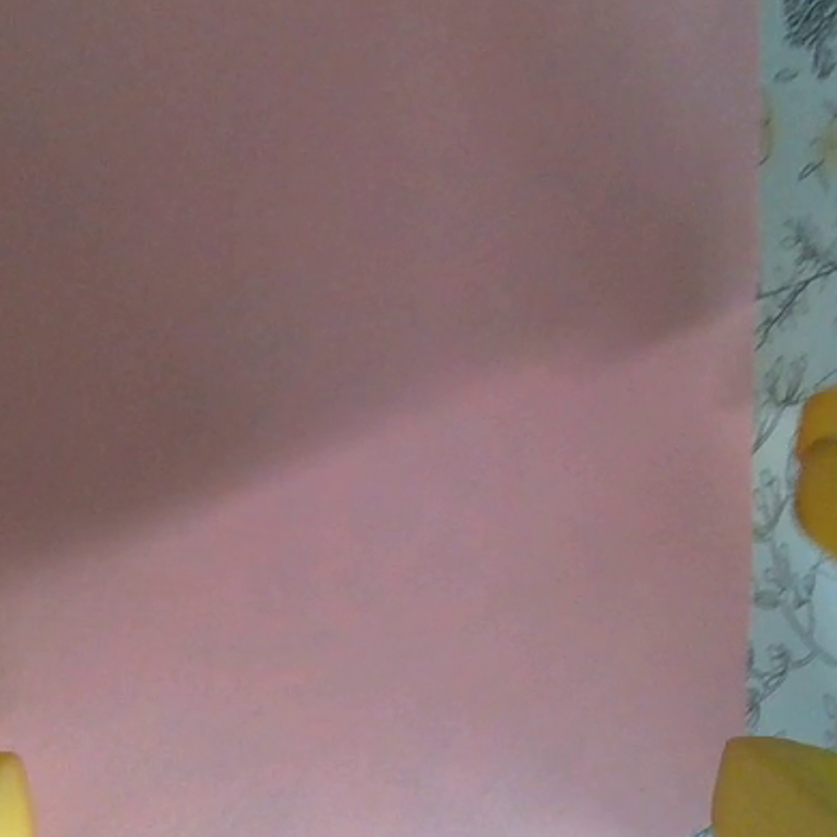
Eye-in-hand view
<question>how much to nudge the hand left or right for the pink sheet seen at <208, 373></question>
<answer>Left by 0.022 metres.</answer>
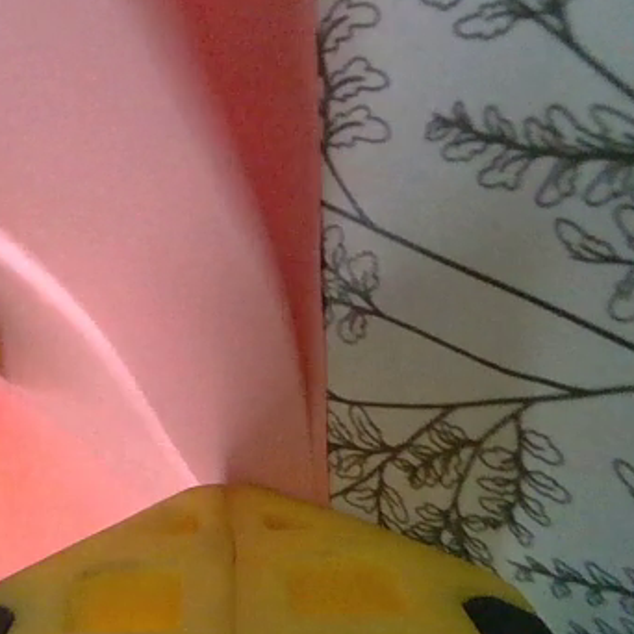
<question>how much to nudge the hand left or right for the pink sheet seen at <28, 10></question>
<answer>Left by 0.023 metres.</answer>
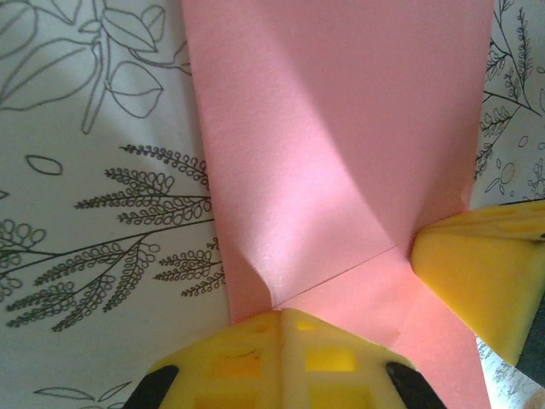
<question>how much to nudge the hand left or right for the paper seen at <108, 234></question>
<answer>Left by 0.035 metres.</answer>
